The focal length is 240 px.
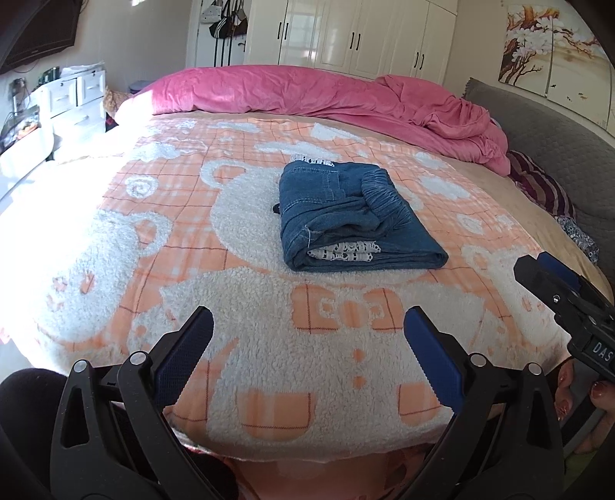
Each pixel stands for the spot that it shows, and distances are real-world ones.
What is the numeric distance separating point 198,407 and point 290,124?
64.3cm

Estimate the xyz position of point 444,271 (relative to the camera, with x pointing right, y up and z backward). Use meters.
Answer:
(0.168, -0.032, -0.253)

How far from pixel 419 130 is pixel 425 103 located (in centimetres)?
17.2

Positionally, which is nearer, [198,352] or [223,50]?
[198,352]

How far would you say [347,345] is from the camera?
176 millimetres

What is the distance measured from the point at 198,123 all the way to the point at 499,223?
0.815 metres

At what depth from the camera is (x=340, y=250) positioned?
0.224m

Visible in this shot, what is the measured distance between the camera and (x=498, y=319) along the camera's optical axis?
0.656 ft

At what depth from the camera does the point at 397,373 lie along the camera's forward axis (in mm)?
163

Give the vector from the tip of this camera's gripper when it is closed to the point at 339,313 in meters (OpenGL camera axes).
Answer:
(0.028, -0.023, -0.066)

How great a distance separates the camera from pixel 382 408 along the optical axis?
0.146 m

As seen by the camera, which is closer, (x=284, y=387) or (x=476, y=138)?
(x=284, y=387)

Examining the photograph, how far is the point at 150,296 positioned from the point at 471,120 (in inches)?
45.83

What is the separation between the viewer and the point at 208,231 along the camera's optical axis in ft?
0.809

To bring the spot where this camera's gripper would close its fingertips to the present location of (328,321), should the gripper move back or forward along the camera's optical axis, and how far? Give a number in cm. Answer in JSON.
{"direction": "forward", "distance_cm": 5.9}

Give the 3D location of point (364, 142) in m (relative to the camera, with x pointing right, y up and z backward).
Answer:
(0.152, 0.273, -0.571)

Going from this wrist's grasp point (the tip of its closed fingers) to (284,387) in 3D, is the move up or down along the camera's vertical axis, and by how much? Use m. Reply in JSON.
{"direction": "down", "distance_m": 0.069}

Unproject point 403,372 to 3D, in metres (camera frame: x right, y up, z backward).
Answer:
(0.080, -0.105, -0.164)

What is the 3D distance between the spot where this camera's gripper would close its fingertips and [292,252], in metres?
0.080

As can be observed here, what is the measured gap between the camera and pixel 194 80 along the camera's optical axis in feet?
2.173

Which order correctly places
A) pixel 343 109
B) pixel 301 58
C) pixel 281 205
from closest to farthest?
1. pixel 281 205
2. pixel 343 109
3. pixel 301 58

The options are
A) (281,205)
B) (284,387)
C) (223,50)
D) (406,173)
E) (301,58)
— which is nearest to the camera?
(284,387)

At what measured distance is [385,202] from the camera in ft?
0.743

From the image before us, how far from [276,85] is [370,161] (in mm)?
540

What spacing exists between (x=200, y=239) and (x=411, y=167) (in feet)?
1.649

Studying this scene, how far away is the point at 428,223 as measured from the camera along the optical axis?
0.334 meters

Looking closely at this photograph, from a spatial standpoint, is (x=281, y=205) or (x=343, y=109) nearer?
(x=281, y=205)
